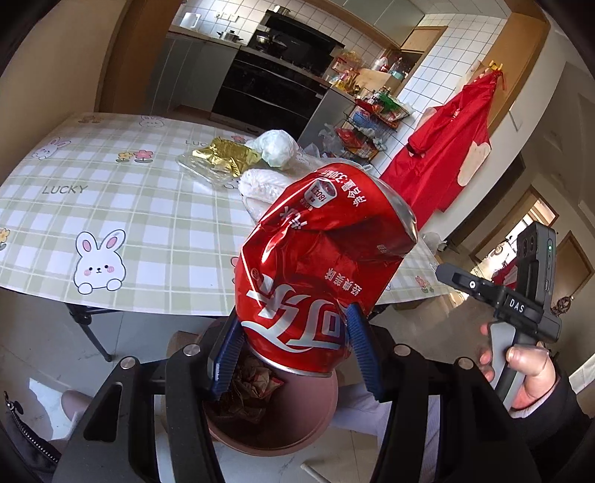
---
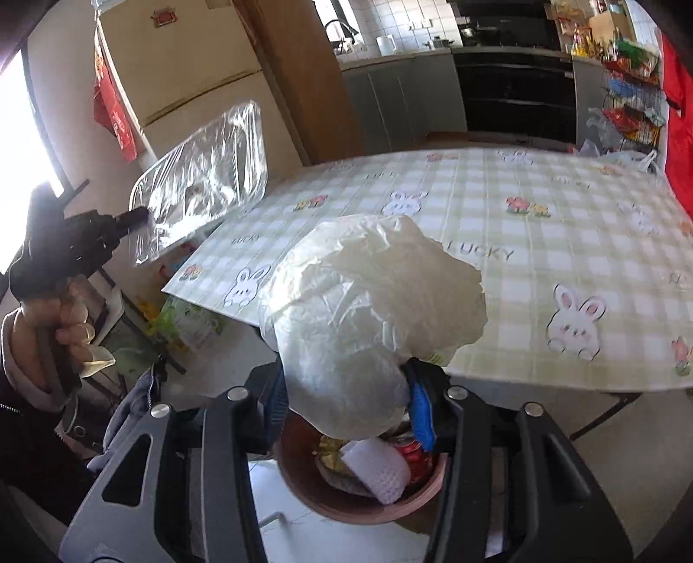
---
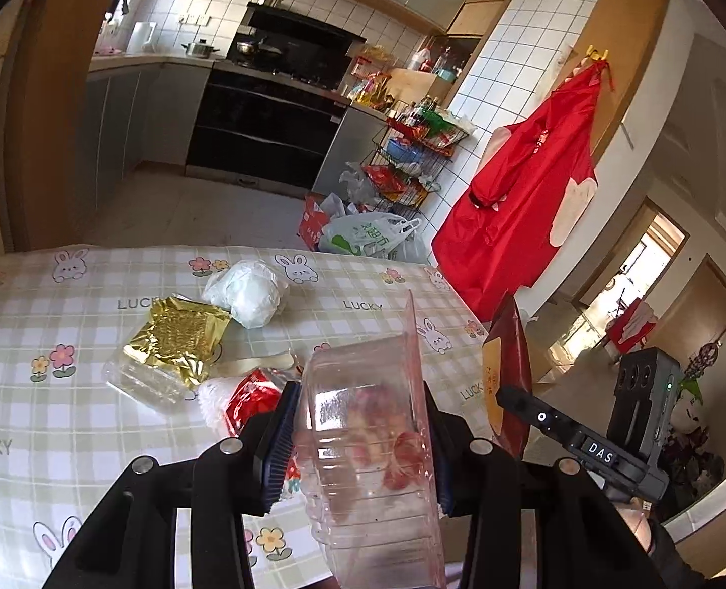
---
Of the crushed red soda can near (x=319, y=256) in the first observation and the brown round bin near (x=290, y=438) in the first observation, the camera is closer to the crushed red soda can.
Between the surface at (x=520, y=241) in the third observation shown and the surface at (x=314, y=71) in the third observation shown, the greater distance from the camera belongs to the surface at (x=314, y=71) in the third observation shown.
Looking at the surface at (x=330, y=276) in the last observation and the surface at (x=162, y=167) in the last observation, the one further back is the surface at (x=162, y=167) in the last observation.
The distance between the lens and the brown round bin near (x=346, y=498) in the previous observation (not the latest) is 30.2cm.
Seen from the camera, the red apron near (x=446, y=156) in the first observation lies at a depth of 81.8cm.
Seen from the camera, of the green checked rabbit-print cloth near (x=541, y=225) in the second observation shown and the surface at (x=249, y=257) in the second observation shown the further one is the surface at (x=249, y=257) in the second observation shown.
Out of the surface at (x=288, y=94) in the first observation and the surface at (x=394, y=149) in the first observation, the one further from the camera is the surface at (x=288, y=94) in the first observation.
